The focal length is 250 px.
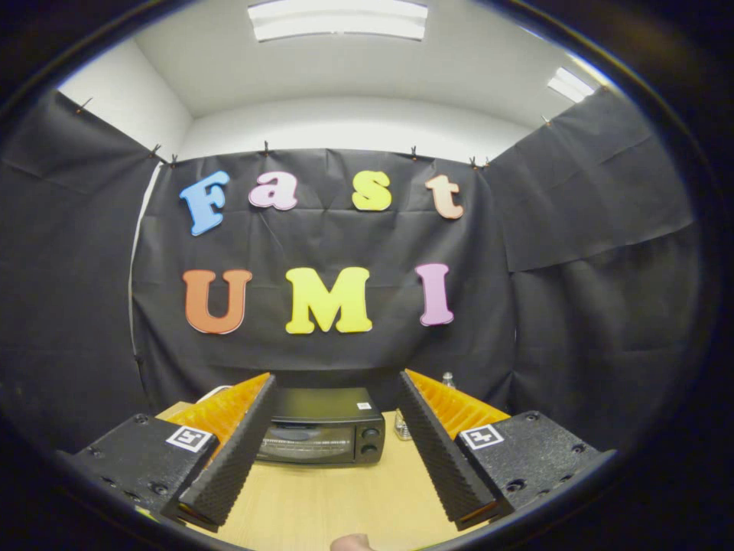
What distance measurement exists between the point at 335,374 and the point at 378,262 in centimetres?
65.2

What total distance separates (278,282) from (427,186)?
3.697 ft

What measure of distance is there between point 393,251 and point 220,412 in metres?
1.249

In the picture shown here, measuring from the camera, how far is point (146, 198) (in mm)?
1053

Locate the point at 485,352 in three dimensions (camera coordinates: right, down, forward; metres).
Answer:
(0.644, 0.454, 1.173)

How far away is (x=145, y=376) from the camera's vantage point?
79.4cm

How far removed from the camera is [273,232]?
1.206 metres

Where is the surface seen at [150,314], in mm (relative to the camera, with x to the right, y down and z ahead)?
(-1062, 209, 883)

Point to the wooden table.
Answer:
(332, 501)

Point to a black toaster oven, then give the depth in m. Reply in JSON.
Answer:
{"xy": [322, 428], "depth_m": 0.467}

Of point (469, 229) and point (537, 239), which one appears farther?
point (469, 229)

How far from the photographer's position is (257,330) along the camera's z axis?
1.014m

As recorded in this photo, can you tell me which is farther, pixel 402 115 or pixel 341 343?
pixel 402 115

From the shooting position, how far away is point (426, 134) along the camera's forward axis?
1.697 m

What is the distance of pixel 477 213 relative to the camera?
144.6cm

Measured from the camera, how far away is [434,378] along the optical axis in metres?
1.105

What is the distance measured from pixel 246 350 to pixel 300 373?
0.268 metres

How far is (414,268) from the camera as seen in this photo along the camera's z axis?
1.268 meters

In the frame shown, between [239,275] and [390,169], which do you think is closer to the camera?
[239,275]
